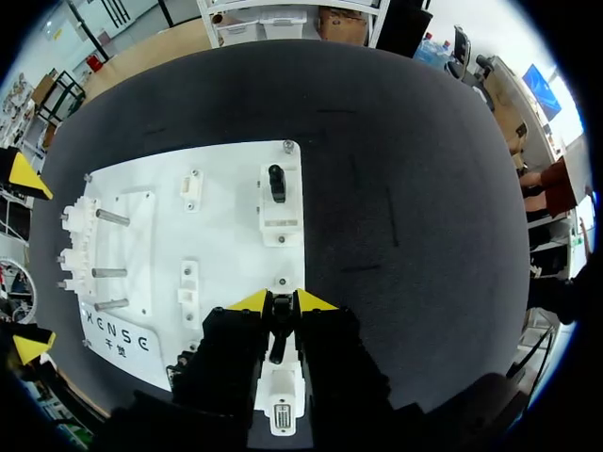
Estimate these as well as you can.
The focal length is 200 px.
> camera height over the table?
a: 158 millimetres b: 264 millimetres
a
